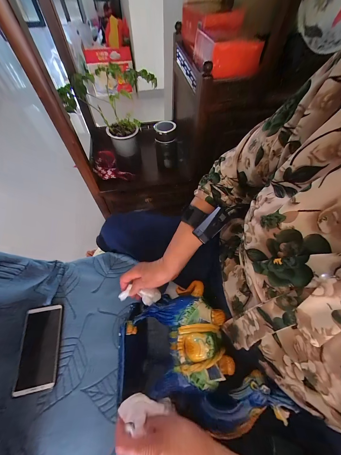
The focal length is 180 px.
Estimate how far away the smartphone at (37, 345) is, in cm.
38.2
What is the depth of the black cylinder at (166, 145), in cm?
67.8
